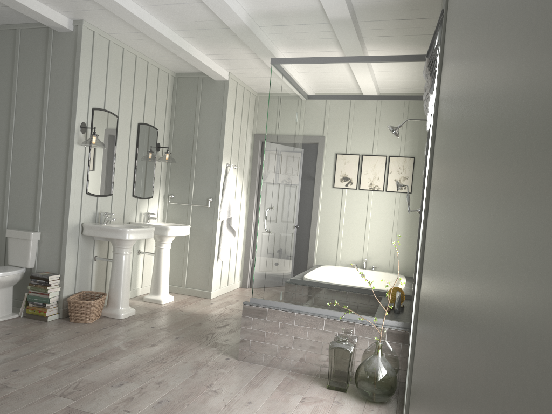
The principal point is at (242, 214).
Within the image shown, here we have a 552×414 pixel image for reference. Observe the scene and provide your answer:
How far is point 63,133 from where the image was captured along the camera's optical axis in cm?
448

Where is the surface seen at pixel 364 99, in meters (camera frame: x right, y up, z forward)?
(0.88, 0.83, 3.44)

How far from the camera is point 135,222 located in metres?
5.42

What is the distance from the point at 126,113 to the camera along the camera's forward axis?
5.16m

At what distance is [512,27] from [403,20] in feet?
13.0

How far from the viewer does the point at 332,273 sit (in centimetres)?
351

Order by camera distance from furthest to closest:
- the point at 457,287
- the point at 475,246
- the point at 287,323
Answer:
the point at 287,323, the point at 457,287, the point at 475,246

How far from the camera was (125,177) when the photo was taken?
17.3 feet

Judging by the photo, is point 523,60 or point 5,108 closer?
point 523,60

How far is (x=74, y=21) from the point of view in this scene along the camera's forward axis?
174 inches

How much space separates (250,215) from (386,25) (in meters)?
3.42

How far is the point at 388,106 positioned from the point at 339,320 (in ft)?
5.16

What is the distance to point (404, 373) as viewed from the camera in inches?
130

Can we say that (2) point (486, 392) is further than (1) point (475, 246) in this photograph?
No

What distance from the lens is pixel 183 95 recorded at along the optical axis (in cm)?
601

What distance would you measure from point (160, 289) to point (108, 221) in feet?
3.53

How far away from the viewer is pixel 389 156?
11.1 ft

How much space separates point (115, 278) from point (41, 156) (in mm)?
1370

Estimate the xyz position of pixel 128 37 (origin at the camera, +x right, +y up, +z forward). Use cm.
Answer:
(-114, 177, 478)

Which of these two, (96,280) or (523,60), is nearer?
(523,60)

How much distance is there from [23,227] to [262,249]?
2472 mm

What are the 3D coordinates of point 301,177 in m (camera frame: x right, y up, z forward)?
(0.45, 0.28, 3.59)

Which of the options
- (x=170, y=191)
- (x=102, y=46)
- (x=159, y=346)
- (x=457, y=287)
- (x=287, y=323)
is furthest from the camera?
(x=170, y=191)
